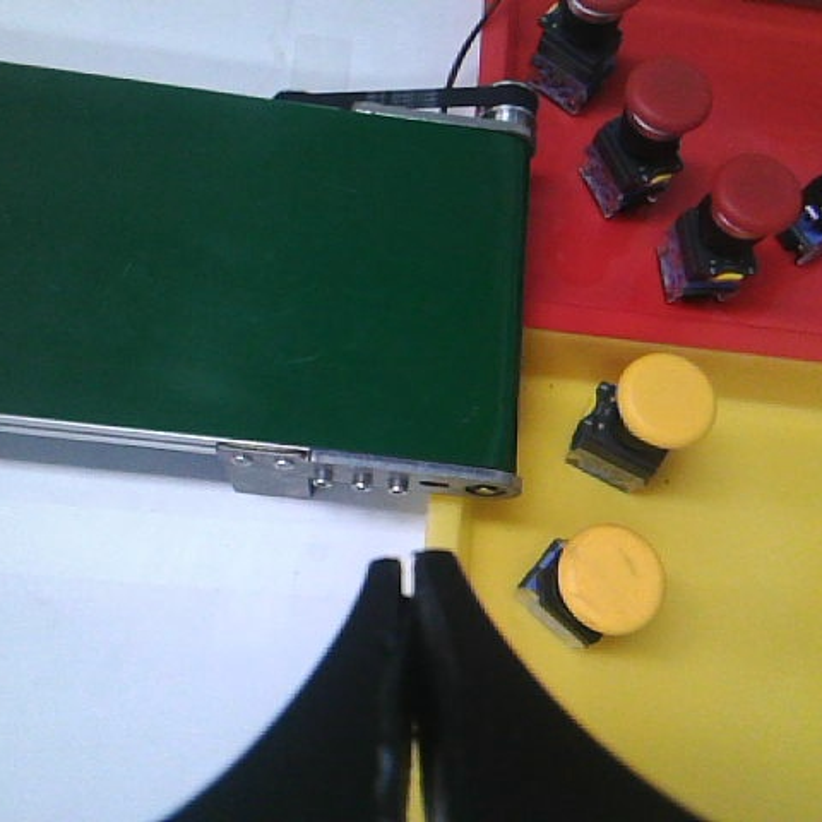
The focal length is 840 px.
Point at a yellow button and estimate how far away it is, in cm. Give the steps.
Position in the image: (610, 572)
Edge pixels: (611, 524), (611, 634)
Span in pixels = 634 - 524 = 110 px
True span ~ 3.8 cm
Distance = focal length * true span / span in pixels = 840 * 3.8 / 110 = 29.0 cm
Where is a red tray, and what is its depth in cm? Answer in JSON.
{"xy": [793, 72], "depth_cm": 47.5}
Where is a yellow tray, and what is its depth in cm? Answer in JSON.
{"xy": [785, 692], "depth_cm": 36.0}
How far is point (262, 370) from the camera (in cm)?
31.6
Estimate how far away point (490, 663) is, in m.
0.08
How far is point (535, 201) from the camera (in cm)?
43.0
